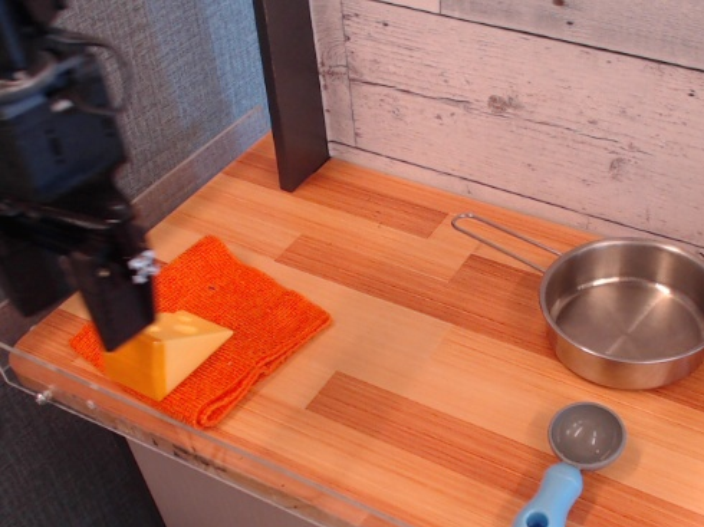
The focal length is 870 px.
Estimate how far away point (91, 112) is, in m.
0.332
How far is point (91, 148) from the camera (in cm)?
33.6
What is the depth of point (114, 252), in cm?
32.7
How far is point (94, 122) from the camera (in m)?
0.334
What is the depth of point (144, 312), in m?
0.359
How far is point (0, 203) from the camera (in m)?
0.330
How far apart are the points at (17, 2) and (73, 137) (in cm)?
5.2
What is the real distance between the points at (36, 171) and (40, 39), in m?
0.050
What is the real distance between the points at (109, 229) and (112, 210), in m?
0.014
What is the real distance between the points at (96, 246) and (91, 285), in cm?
1.5
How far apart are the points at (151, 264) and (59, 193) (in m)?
0.043
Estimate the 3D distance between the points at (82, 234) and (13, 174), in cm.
3.3
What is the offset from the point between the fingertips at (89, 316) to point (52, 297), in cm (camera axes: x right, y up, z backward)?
-2.2, 0.9, -1.3
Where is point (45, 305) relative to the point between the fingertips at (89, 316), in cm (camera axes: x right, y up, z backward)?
-2.4, 0.5, -1.1
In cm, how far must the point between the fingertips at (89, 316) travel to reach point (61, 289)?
2.8
